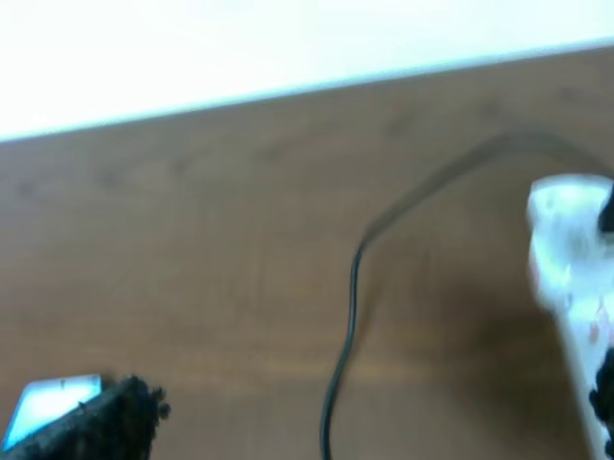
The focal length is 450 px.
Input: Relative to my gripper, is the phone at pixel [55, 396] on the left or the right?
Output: left
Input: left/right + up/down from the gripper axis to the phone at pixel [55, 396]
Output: left by 23 cm, then down by 18 cm
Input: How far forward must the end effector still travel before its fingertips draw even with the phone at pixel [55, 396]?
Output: 19 cm
